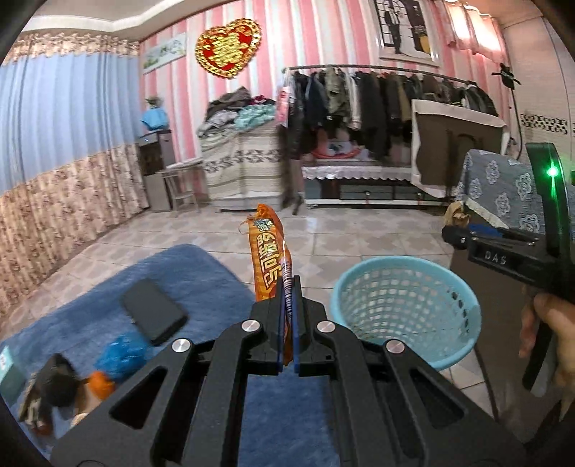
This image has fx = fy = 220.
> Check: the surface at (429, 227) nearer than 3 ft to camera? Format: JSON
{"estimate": false}
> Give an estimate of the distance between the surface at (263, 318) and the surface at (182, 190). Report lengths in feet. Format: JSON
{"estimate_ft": 9.1}
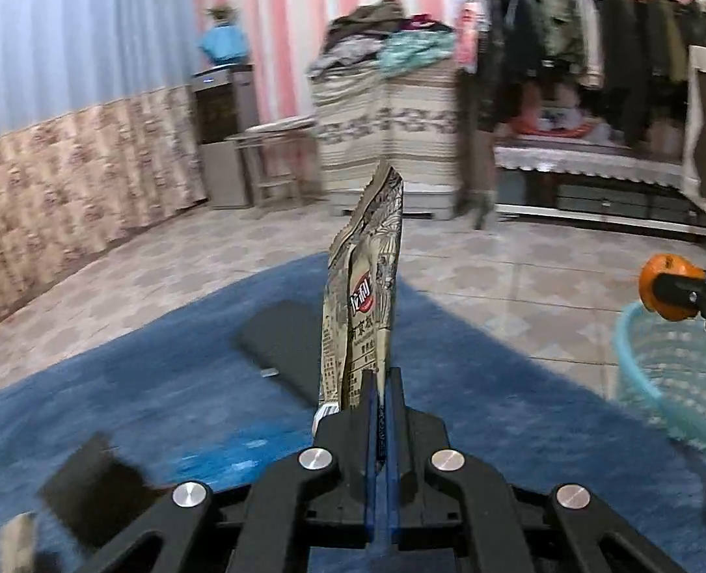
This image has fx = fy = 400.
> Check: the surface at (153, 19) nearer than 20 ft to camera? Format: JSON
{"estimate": true}
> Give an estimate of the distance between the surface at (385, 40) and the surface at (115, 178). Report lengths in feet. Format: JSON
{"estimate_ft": 6.2}
